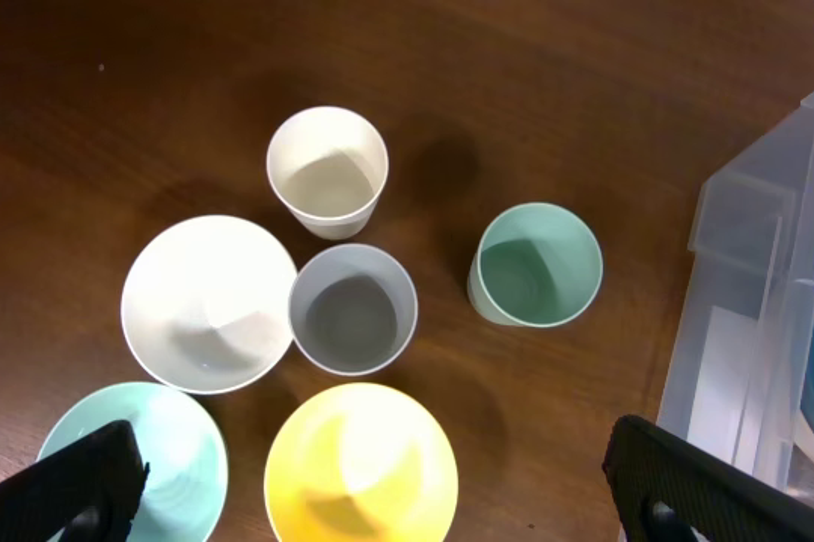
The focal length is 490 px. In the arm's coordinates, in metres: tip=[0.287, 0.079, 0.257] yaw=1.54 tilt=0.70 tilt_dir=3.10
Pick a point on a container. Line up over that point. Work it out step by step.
Container: at (781, 196)
Where the gripper would land: (370, 409)
Error right in the picture ~ 0.237 m
Error up in the picture ~ 0.125 m
Picture right, in the arm's axes = (cos(yaw), sin(yaw)) = (cos(1.54), sin(1.54)) = (0.031, 1.000)
Picture up, in the arm's axes = (-sin(yaw), cos(yaw)) = (-1.000, 0.031)
Move = error right * picture right + error up * picture up = 0.237 * (0.031, 1.000) + 0.125 * (-1.000, 0.031) = (-0.118, 0.241) m
New position = tip + move = (0.287, 0.079) + (-0.118, 0.241) = (0.169, 0.320) m
Length of the move = sqrt((-0.118)**2 + 0.241**2) = 0.268 m
Lined up already (within 0.02 m)? 0.268 >= 0.02, so no
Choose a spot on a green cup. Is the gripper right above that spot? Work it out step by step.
Green cup: at (537, 264)
Where the gripper would land: (370, 409)
Error right in the picture ~ 0.125 m
Error up in the picture ~ 0.108 m
Picture right, in the arm's axes = (cos(yaw), sin(yaw)) = (cos(1.54), sin(1.54)) = (0.031, 1.000)
Picture up, in the arm's axes = (-sin(yaw), cos(yaw)) = (-1.000, 0.031)
Move = error right * picture right + error up * picture up = 0.125 * (0.031, 1.000) + 0.108 * (-1.000, 0.031) = (-0.104, 0.128) m
New position = tip + move = (0.287, 0.079) + (-0.104, 0.128) = (0.183, 0.207) m
Length of the move = sqrt((-0.104)**2 + 0.128**2) = 0.165 m
Lined up (within 0.02 m)? 0.165 >= 0.02, so no
